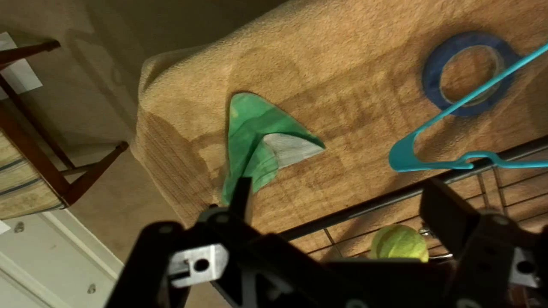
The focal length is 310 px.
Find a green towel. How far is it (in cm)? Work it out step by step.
Pixel: (271, 142)
Opposite edges: (230, 104), (275, 176)
Apparent size = √((275 - 230)² + (176 - 104)²) = 85 px
Real size ≈ 13.5 cm
Distance from the camera = focal length · real size / apparent size = 310 · 13.5 / 85 = 49.2 cm
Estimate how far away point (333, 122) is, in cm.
47.5
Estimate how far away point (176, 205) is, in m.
0.56
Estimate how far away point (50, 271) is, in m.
1.42
